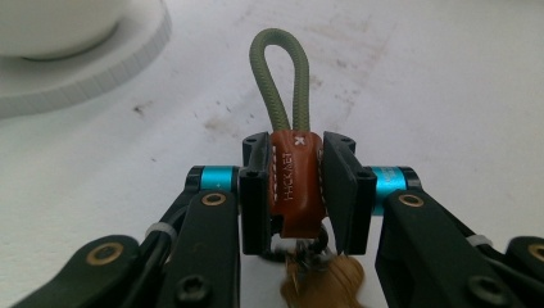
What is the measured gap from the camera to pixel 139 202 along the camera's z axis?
5.53 inches

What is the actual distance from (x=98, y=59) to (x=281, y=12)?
0.514 feet

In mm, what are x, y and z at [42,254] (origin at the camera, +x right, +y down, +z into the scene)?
(-104, 46, 125)

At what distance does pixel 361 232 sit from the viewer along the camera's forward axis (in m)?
0.081

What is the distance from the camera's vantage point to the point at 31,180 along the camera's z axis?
5.81 inches

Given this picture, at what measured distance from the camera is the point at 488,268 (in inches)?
1.99

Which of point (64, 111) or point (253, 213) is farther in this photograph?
point (64, 111)

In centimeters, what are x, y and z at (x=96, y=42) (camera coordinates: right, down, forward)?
(-12.1, -7.7, 19.2)

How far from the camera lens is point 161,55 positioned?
209 millimetres

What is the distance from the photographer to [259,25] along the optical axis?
237mm

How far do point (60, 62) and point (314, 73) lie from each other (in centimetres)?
17.2

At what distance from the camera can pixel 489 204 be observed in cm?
14.2

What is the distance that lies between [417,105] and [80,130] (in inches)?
8.42

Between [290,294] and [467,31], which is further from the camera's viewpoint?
[467,31]

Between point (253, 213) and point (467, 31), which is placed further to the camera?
point (467, 31)

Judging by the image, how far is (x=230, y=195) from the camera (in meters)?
0.076

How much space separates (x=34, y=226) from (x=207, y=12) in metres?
0.206

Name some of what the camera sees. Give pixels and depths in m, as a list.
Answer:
- fob (325, 285): 0.098 m
